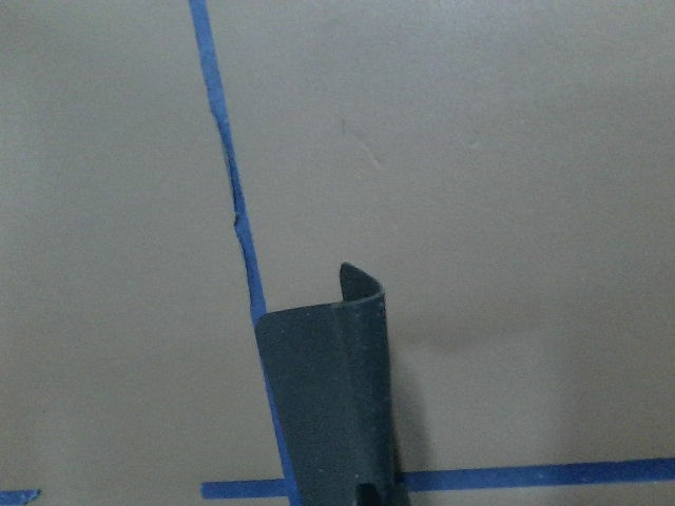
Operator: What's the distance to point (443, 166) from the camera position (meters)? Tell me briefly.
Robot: The camera sees point (443, 166) at a depth of 0.232 m.
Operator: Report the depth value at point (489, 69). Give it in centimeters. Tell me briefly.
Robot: Point (489, 69) sits 22.3 cm from the camera.
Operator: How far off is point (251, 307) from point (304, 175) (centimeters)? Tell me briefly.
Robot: Point (304, 175) and point (251, 307) are 7.7 cm apart.
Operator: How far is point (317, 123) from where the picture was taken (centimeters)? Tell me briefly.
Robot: Point (317, 123) has a depth from the camera of 24.7 cm.
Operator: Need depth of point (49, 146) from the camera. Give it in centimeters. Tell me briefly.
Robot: Relative to the camera, point (49, 146) sits at a depth of 29.5 cm.
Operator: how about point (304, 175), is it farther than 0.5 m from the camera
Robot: No.
